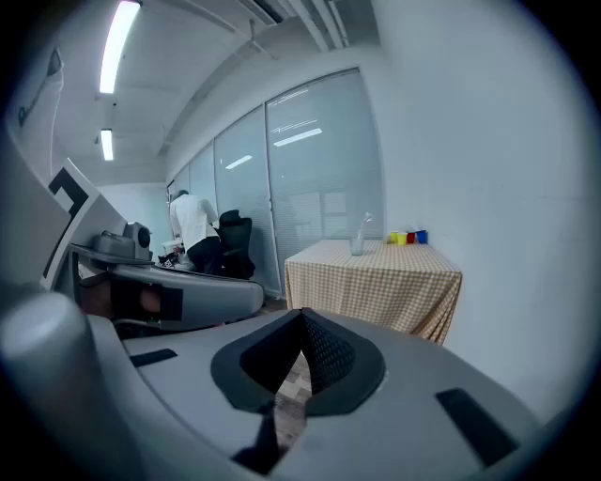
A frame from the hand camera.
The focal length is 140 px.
**Question:** What is the range offset of point (257, 145) behind point (338, 140), in centimeters?
**Answer:** Around 38 centimetres deeper.

**Question:** Not the pixel distance, the real one: how far is point (192, 267) from the beige checked cloth seen at (377, 277), in centimeters?
**Answer:** approx 152 centimetres

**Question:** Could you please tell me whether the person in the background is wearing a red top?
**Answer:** No, it's white.

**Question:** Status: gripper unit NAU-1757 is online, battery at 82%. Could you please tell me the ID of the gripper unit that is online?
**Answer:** The gripper unit's ID is NAU-1757.

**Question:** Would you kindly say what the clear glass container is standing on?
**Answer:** The clear glass container is standing on a table covered with a checked cloth.

**Question:** Length of the straight line joining point (257, 145) and point (338, 140), in centimeters?
**Answer:** Just about 93 centimetres.

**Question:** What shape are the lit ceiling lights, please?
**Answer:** The ceiling lights are long, narrow rectangles.

**Question:** Give me the depth of the beige checked cloth seen at (377, 277). In centimeters, please.
**Answer:** That's 53 centimetres.

